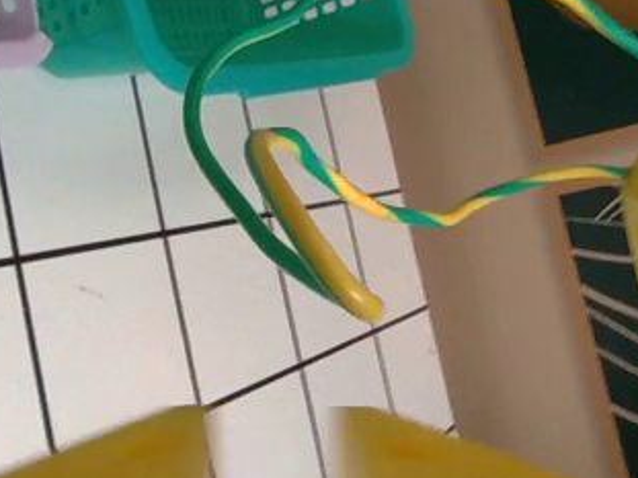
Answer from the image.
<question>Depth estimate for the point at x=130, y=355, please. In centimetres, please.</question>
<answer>Approximately 42.2 cm</answer>
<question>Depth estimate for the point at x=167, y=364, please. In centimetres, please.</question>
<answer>Approximately 44.3 cm</answer>
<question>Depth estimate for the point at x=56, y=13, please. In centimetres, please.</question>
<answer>Approximately 36.6 cm</answer>
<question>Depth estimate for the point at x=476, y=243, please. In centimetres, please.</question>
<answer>Approximately 73.6 cm</answer>
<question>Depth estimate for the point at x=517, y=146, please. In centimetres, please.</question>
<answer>Approximately 70.4 cm</answer>
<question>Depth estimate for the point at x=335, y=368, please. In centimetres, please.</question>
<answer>Approximately 57.5 cm</answer>
